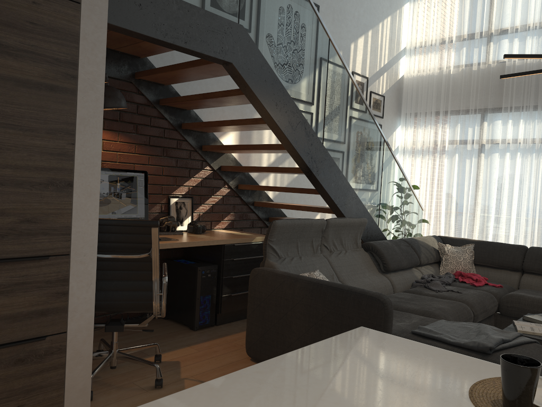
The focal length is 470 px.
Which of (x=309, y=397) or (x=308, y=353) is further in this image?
(x=308, y=353)

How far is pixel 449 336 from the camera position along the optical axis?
2628 millimetres

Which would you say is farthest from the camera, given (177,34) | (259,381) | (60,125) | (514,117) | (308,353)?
(514,117)

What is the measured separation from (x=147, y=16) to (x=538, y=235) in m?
5.55

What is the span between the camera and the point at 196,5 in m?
2.87

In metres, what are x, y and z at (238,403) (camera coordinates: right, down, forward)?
(-0.06, 0.34, 0.81)

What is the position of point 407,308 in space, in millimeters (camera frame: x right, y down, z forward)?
(981, 753, 3366)

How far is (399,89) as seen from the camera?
733 cm

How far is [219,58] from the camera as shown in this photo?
9.78 ft

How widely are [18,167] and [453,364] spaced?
183cm

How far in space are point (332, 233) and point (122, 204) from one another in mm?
1691

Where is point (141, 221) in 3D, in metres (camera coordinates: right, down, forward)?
(-0.72, 0.10, 2.58)

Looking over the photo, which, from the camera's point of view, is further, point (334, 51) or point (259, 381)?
point (334, 51)

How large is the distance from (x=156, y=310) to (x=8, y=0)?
5.61ft

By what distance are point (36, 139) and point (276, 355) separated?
76.9 inches

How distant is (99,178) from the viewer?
227 cm

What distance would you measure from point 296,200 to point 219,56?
9.32 ft

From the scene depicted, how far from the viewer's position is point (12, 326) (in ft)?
6.61

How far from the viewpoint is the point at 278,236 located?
11.0 feet

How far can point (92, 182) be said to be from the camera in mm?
2240

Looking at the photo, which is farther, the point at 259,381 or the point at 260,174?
the point at 260,174

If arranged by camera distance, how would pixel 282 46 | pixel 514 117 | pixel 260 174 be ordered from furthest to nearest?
pixel 514 117 → pixel 260 174 → pixel 282 46

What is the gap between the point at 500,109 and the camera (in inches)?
255
